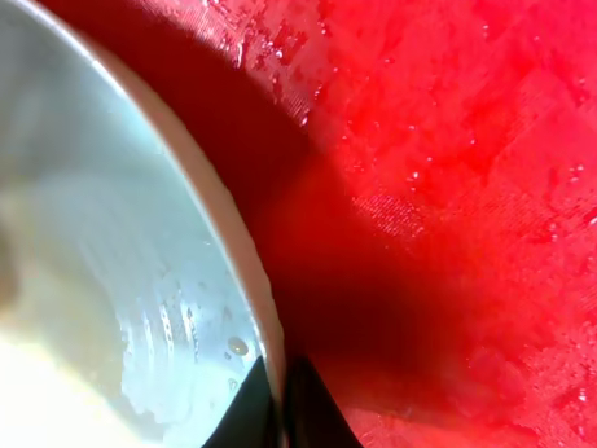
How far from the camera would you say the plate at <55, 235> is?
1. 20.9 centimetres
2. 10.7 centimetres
2
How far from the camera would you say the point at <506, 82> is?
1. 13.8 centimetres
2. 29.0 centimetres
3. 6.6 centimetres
3
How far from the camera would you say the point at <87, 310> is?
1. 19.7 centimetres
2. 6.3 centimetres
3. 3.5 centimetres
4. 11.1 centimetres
4
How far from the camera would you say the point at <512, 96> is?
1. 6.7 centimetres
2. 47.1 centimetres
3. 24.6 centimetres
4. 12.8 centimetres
1
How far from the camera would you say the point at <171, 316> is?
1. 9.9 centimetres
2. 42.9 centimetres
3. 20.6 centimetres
1
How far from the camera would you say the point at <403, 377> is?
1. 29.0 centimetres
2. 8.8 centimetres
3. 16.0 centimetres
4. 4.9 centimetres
2
